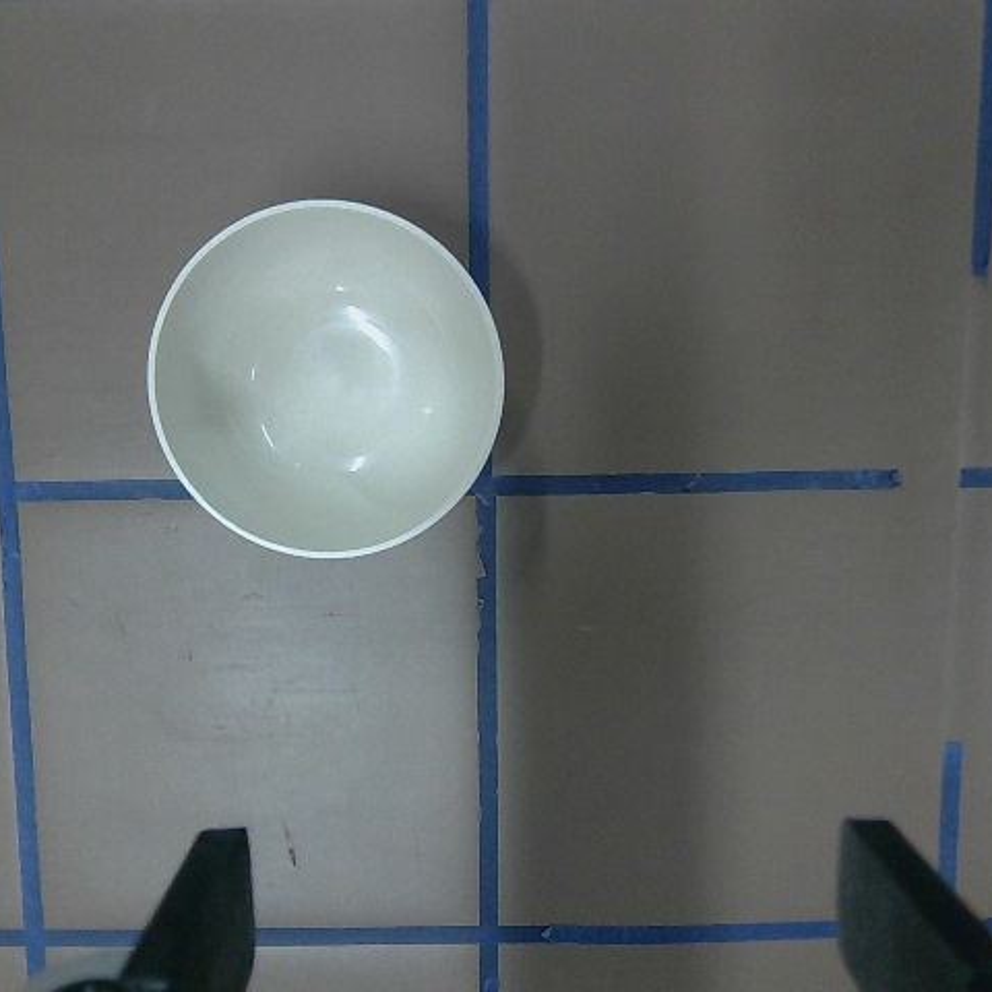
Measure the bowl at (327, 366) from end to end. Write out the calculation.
Actual size ~ 15.1 cm
Endpoints: (326, 201), (326, 556)
Size in pixels = 556 - 201 = 355 px
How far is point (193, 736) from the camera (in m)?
0.496
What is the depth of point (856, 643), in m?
0.488
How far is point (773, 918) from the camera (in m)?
0.506
